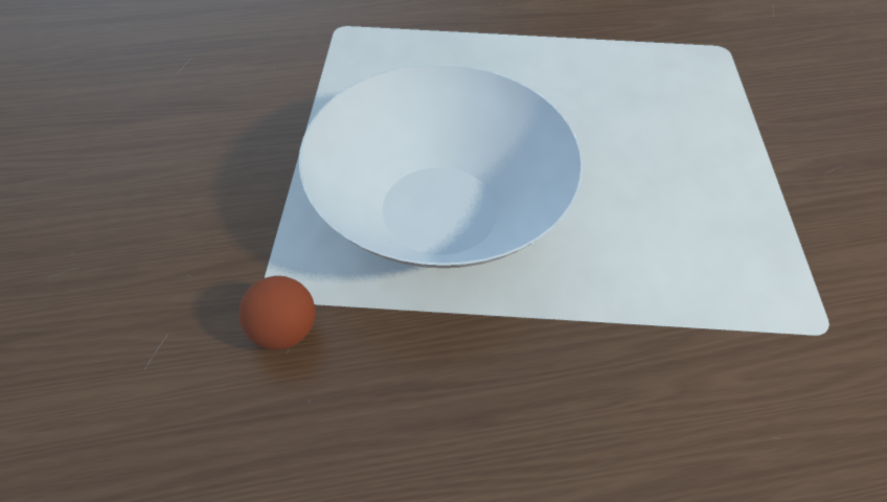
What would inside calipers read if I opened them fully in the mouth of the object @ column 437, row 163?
160 mm
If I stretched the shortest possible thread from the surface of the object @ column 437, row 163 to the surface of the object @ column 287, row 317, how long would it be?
35 mm
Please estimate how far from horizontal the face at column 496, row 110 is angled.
51°
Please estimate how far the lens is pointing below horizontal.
53°
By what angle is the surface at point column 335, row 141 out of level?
52°
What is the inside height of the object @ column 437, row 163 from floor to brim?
51 mm
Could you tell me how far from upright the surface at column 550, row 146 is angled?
37°
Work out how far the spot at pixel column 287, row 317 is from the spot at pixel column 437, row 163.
158 mm
